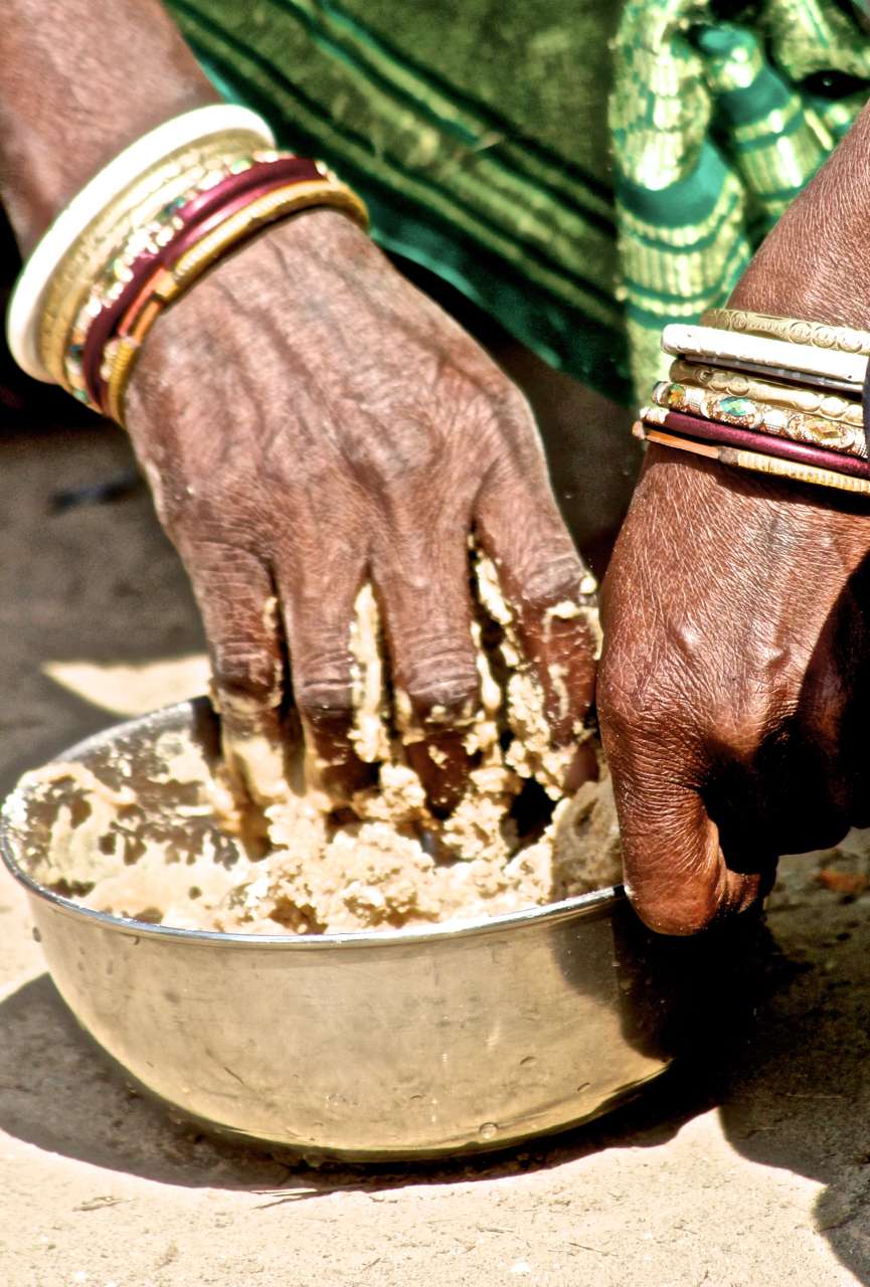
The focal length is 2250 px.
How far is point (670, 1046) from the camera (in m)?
0.473
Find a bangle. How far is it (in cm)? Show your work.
Pixel: (203, 261)
Opposite edges: (104, 372), (332, 179)
Size in pixels = √((332 - 104)² + (372 - 179)²) = 299 px
Physical size ≈ 6.5 cm
Distance = focal length × physical size / size in pixels = 2250 × 6.5 / 299 = 48.9 cm
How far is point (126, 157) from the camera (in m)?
0.491
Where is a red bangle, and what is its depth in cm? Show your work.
Pixel: (182, 239)
Opposite edges: (81, 366), (280, 157)
Size in pixels = √((280 - 81)² + (366 - 157)²) = 289 px
Physical size ≈ 6.2 cm
Distance = focal length × physical size / size in pixels = 2250 × 6.2 / 289 = 48.3 cm
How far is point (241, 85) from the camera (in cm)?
62.1
